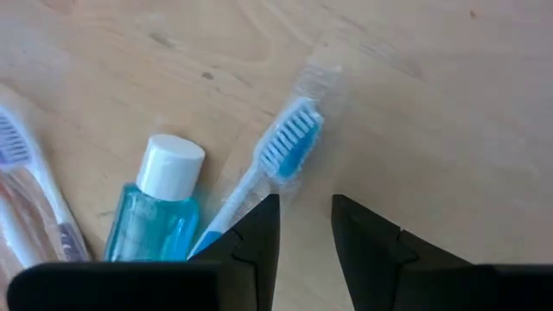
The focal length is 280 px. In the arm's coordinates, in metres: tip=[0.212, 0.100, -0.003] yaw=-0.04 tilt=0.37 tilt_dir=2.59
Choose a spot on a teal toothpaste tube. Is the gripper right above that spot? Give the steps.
Teal toothpaste tube: pixel (165, 212)
Where the gripper would land: (307, 200)
Error right in the image ≈ -0.056 m
Error up in the image ≈ -0.005 m
Image right, in the arm's axes = (cos(yaw), sin(yaw)) = (cos(-0.04), sin(-0.04)) = (0.999, -0.040)
Image up, in the arm's axes = (-sin(yaw), cos(yaw)) = (0.040, 0.999)
Move = error right × image right + error up × image up = -0.056 × (0.999, -0.040) + (-0.005) × (0.040, 0.999) = (-0.056, -0.003) m
Target = tip + move = (0.212, 0.100) + (-0.056, -0.003) = (0.156, 0.097) m
Length of the move = √((-0.056)² + (-0.003)²) = 0.056 m
Lined up (within 0.02 m)? 0.056 ≥ 0.02, so no
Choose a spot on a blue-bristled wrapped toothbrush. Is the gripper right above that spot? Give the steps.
Blue-bristled wrapped toothbrush: pixel (271, 164)
Where the gripper would land: (307, 200)
Error right in the image ≈ -0.013 m
Error up in the image ≈ 0.017 m
Image right, in the arm's axes = (cos(yaw), sin(yaw)) = (cos(-0.04), sin(-0.04)) = (0.999, -0.040)
Image up, in the arm's axes = (-sin(yaw), cos(yaw)) = (0.040, 0.999)
Move = error right × image right + error up × image up = -0.013 × (0.999, -0.040) + 0.017 × (0.040, 0.999) = (-0.012, 0.018) m
Target = tip + move = (0.212, 0.100) + (-0.012, 0.018) = (0.200, 0.118) m
Length of the move = √((-0.012)² + 0.018²) = 0.022 m
Lined up (within 0.02 m)? 0.022 ≥ 0.02, so no
